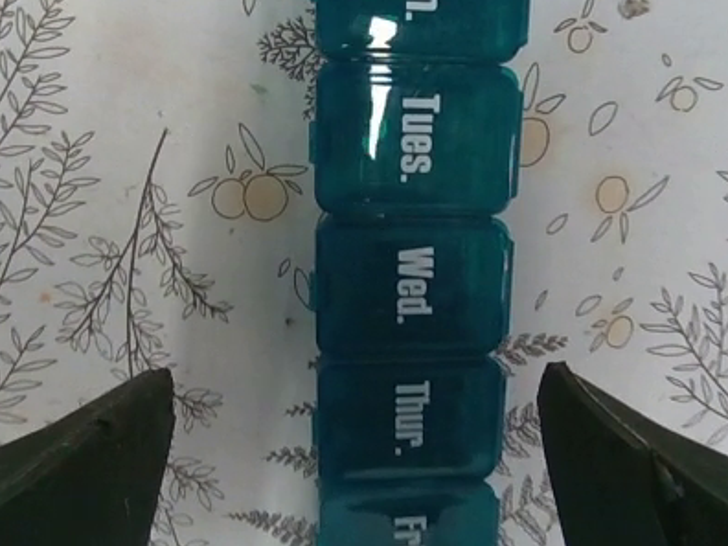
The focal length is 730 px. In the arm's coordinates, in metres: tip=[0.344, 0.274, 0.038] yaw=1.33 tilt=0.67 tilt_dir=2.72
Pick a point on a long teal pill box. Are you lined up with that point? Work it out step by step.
Long teal pill box: at (409, 136)
Spot straight below the gripper: (356, 385)
Error right in the picture ≈ 0.009 m
Error up in the picture ≈ 0.050 m
Picture right, in the arm's axes = (cos(yaw), sin(yaw)) = (cos(1.33), sin(1.33)) = (0.238, 0.971)
Picture up, in the arm's axes = (-sin(yaw), cos(yaw)) = (-0.971, 0.238)
Move = error right × picture right + error up × picture up = 0.009 × (0.238, 0.971) + 0.050 × (-0.971, 0.238) = (-0.046, 0.021) m
New position = tip + move = (0.344, 0.274) + (-0.046, 0.021) = (0.298, 0.295) m
Distance to move = √((-0.046)² + 0.021²) = 0.051 m
Lined up (within 0.02 m)? 0.051 ≥ 0.02, so no
